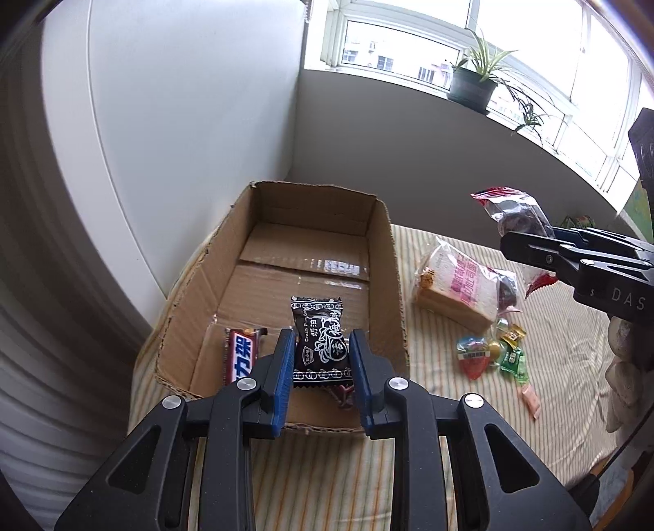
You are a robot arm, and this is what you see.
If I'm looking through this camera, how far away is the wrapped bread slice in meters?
0.248

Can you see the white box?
no

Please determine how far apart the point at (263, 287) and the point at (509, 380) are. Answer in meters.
0.302

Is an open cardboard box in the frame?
yes

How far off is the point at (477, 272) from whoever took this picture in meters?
0.264

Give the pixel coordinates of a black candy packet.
(321, 341)

